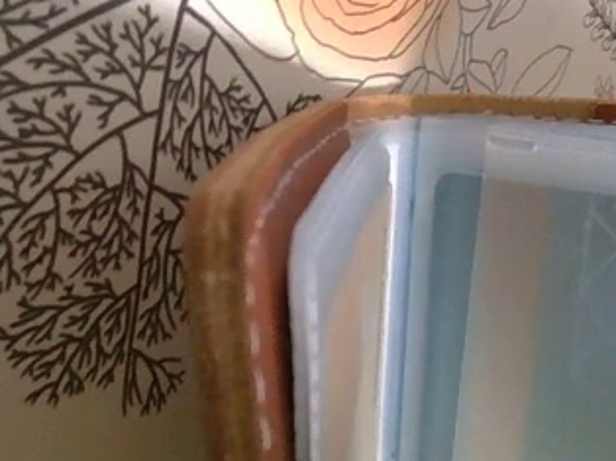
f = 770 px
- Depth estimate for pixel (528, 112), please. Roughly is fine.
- The camera is 10 centimeters from pixel (528, 112).
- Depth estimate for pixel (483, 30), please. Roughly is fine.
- The camera is 12 centimeters from pixel (483, 30).
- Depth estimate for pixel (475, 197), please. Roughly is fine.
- The camera is 10 centimeters from pixel (475, 197).
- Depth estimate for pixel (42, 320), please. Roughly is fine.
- The camera is 8 centimeters from pixel (42, 320).
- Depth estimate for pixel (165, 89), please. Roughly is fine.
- The camera is 8 centimeters from pixel (165, 89).
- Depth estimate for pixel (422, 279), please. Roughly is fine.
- The camera is 10 centimeters from pixel (422, 279).
